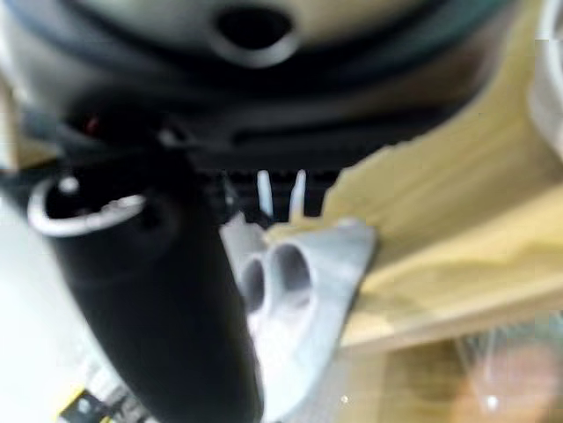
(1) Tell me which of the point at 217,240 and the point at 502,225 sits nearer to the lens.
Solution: point at 217,240
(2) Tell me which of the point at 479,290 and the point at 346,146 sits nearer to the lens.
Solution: point at 346,146
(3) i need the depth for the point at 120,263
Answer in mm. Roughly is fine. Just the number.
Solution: 56
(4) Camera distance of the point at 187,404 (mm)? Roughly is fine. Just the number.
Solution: 75
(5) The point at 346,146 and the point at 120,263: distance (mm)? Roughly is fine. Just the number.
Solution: 56
